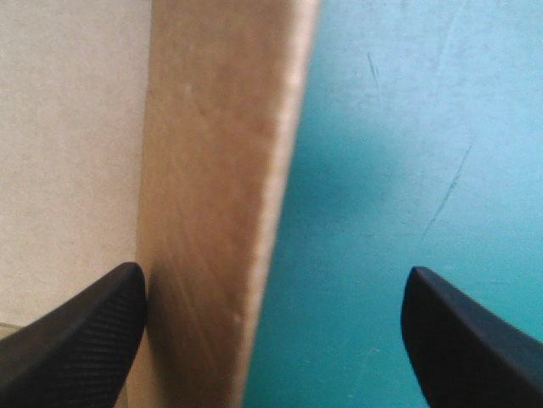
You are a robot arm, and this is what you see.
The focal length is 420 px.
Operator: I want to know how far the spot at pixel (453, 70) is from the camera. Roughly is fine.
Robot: 0.15 metres
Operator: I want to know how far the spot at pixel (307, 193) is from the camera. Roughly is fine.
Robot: 0.16 metres
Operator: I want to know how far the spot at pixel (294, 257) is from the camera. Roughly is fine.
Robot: 0.17 metres
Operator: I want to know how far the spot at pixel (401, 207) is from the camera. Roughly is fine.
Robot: 0.16 metres
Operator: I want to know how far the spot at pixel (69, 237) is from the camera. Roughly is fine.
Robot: 0.17 metres
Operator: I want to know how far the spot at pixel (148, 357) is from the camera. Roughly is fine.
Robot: 0.13 metres
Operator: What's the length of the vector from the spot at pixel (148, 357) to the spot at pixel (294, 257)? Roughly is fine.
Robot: 0.07 metres
